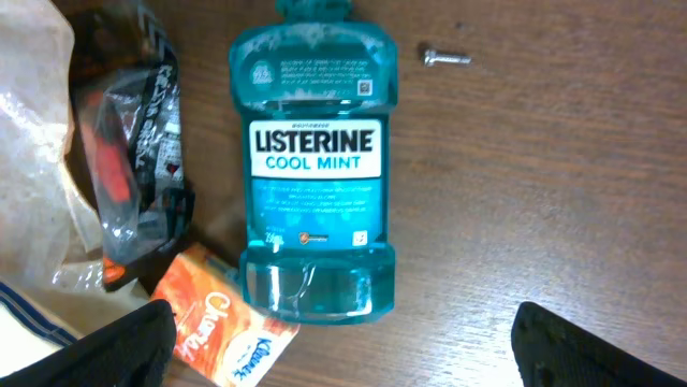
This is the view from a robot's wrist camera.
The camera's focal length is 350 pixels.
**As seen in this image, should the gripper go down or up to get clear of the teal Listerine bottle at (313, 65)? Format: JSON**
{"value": "down"}

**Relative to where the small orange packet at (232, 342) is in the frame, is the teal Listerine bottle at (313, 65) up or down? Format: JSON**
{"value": "up"}

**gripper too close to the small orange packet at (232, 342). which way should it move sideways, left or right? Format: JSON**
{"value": "right"}

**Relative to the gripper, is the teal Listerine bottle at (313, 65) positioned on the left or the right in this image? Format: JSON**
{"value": "left"}

